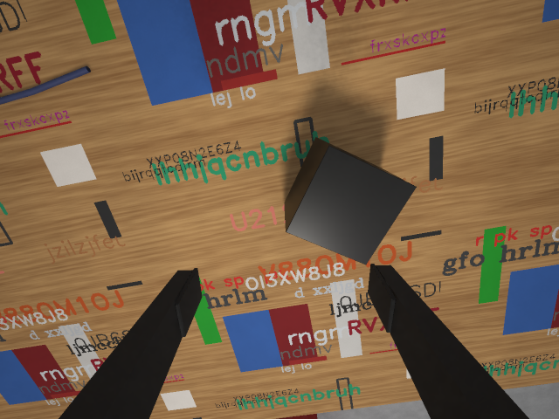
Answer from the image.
how far away is the cube at [343, 202] from the camera in this shot
Measure in millimeters. Answer in a sentence. -> Looking through the camera, the cube at [343, 202] is about 153 mm away.
For this image, is the camera closer to point [341, 219] or not, when compared with point [378, 407]? (yes/no) -> yes
Along the viewing direction, how far away is point [182, 358] (millimeters)? Answer in a sentence. -> From the lens, point [182, 358] is about 270 mm away.
Estimate how far from the lens point [352, 298] is. Measure in millimeters. Answer in a sentence. -> The camera sees point [352, 298] at a depth of 245 mm.
Could you estimate how far point [381, 414] is from the camera (millimeters)? Answer in a sentence. -> The photo places point [381, 414] at a depth of 1361 mm.
Is point [84, 298] nearer to the point the photo was taken from than point [29, 394]? (yes/no) -> yes
